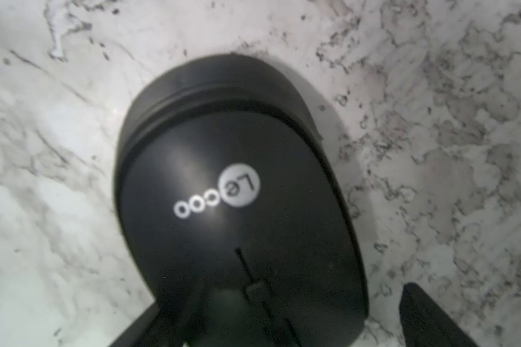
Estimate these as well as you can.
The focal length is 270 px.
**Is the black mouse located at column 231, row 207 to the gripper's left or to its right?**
left

